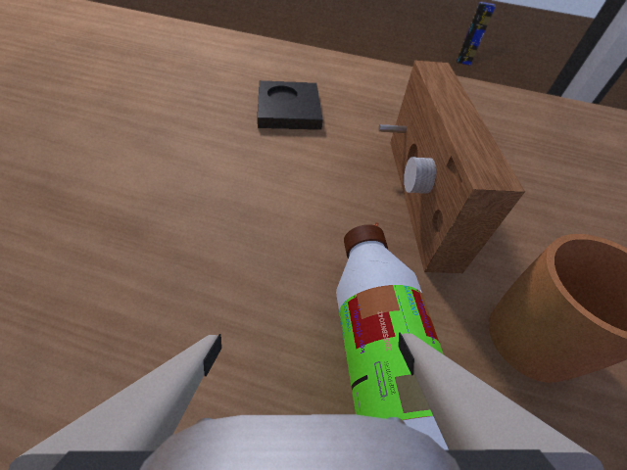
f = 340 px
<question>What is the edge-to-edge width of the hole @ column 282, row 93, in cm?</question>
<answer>About 3.6 cm</answer>
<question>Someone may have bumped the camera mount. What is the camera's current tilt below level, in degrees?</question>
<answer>About 50°</answer>
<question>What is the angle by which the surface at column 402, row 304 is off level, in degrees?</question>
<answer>About 6°</answer>
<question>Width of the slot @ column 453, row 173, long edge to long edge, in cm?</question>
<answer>About 0.9 cm</answer>
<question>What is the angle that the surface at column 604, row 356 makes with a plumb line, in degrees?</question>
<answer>About 1°</answer>
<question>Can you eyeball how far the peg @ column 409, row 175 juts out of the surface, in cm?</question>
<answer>About 1.5 cm</answer>
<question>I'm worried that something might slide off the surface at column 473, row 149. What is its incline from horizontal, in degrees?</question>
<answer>About 0°</answer>
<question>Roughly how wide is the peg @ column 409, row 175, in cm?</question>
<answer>About 2.8 cm</answer>
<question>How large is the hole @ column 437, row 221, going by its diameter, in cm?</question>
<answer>About 1.7 cm</answer>
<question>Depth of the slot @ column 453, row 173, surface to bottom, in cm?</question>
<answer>About 0.4 cm</answer>
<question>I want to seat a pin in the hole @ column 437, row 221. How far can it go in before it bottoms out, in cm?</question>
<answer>About 0.4 cm</answer>
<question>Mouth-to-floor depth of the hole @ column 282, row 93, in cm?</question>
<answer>About 0.5 cm</answer>
